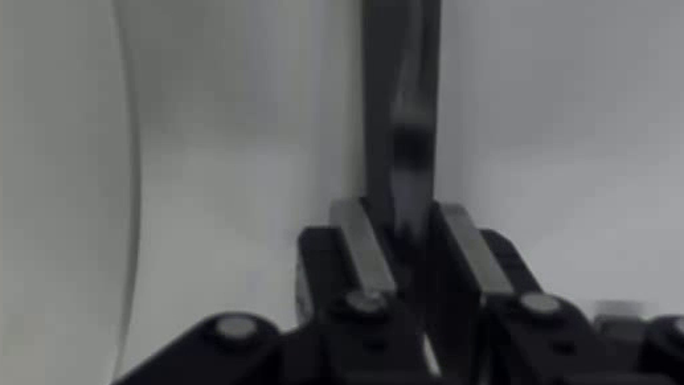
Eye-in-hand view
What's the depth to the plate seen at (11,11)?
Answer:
14.3 centimeters
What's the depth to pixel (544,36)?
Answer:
17.0 centimeters
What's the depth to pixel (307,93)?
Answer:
16.6 centimeters
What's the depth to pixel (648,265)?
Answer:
17.7 centimeters
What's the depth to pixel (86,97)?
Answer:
14.3 centimeters
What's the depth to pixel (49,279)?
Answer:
14.7 centimeters
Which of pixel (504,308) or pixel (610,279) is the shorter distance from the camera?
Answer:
Pixel (504,308)
